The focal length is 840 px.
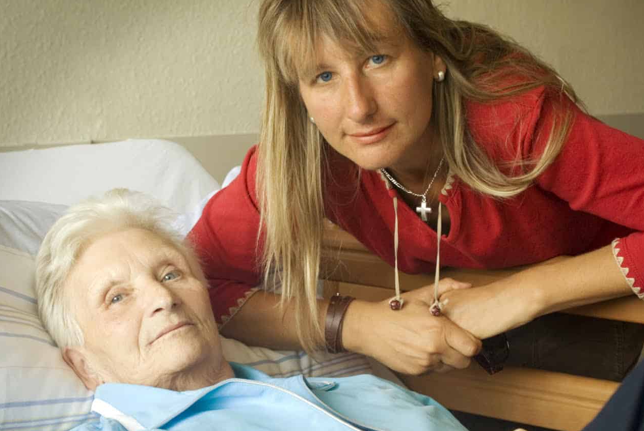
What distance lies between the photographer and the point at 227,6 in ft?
7.97

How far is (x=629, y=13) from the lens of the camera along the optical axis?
10.6 feet

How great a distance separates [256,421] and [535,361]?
67 centimetres

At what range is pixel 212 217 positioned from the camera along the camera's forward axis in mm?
1629

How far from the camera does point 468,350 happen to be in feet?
4.88

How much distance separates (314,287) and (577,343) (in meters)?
0.55

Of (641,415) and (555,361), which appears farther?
(555,361)

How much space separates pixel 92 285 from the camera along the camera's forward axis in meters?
1.35

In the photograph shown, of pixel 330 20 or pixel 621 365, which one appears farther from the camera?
pixel 621 365

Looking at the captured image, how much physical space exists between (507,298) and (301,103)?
0.50m

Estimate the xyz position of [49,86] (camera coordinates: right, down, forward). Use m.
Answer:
(-0.70, -0.33, 2.14)

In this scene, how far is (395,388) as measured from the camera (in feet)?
4.80

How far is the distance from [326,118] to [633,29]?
2.35 meters

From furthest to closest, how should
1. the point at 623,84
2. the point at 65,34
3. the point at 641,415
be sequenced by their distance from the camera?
the point at 623,84 > the point at 65,34 > the point at 641,415

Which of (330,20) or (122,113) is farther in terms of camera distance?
(122,113)

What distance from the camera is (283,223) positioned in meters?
1.50

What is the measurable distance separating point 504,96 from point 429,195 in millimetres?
238

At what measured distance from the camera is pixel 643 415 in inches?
31.7

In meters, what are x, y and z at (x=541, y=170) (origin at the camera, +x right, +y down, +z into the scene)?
(0.35, -0.07, 1.31)

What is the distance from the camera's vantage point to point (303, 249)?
60.9 inches

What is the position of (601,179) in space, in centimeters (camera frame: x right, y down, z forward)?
(44, -6, 131)

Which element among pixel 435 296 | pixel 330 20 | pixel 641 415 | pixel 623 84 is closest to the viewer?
pixel 641 415

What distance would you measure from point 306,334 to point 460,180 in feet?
1.42
